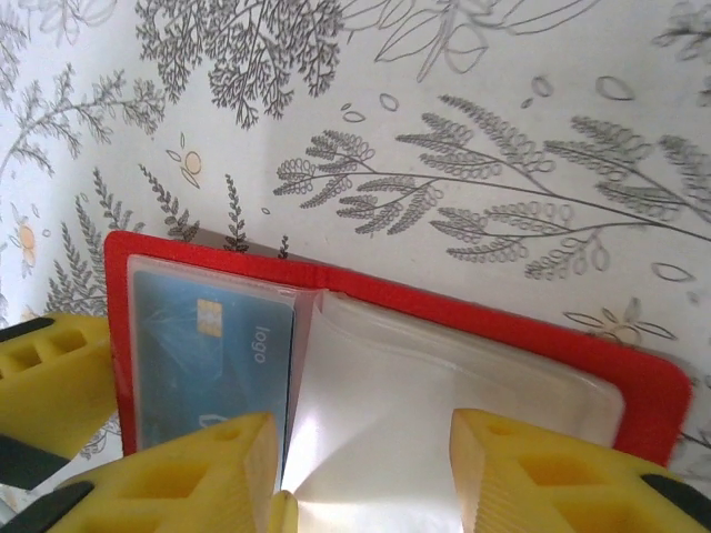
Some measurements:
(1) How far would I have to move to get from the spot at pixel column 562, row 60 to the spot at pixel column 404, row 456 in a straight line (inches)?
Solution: approx 3.9 in
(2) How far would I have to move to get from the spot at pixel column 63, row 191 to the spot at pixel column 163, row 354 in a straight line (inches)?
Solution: approx 3.9 in
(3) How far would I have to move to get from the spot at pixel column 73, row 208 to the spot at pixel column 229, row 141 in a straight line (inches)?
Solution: approx 3.8 in
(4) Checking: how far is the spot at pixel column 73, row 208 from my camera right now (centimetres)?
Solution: It's 18.2 cm away.
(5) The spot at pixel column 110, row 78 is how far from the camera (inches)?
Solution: That's 6.1 in.
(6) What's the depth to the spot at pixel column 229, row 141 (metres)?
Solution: Estimated at 0.133 m.
